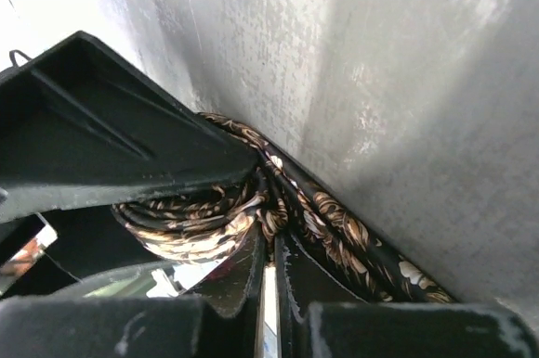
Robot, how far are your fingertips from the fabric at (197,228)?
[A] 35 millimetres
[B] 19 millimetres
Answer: [A] 35 millimetres
